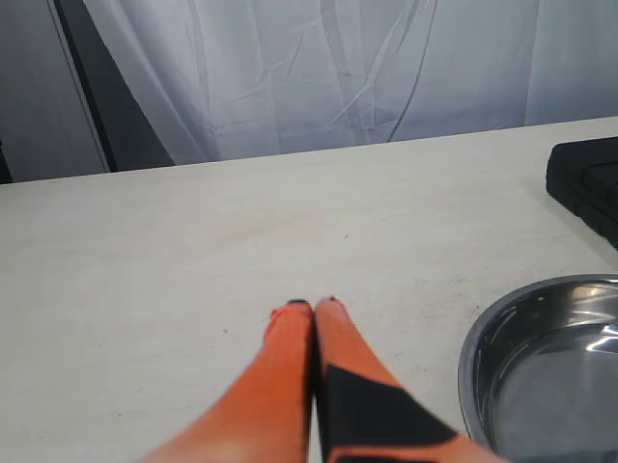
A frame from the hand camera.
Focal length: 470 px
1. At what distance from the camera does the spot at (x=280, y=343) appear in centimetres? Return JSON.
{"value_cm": 9.4}
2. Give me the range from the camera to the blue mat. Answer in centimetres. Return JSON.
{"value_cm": null}
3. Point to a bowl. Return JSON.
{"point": [550, 370]}
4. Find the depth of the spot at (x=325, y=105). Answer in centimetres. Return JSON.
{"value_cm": 78.8}
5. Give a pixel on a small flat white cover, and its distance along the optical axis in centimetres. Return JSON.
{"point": null, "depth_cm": null}
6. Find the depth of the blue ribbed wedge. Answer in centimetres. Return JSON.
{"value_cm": null}
